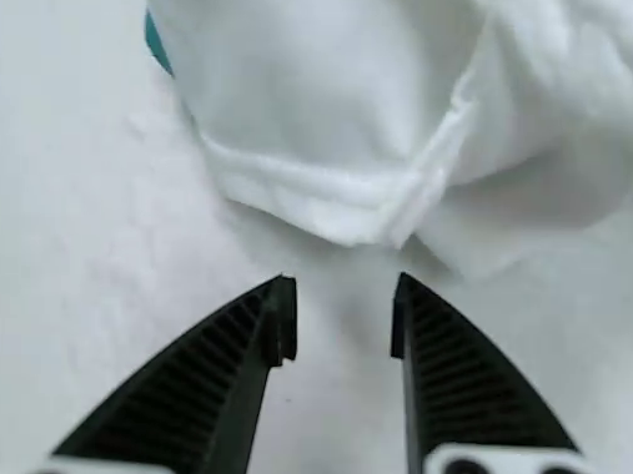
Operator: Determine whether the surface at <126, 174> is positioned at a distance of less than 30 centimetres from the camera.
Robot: yes
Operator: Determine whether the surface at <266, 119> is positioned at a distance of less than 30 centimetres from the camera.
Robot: yes
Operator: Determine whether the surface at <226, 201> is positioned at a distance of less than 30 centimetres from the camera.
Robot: yes
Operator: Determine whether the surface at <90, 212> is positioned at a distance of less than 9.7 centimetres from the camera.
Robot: no
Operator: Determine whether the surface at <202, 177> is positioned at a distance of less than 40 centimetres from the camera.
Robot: yes
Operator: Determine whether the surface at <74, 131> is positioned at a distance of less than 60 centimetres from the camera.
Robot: yes
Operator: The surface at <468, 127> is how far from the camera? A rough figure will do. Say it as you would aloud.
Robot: eleven centimetres
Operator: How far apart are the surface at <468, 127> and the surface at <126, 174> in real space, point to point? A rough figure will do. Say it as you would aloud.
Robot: seventeen centimetres
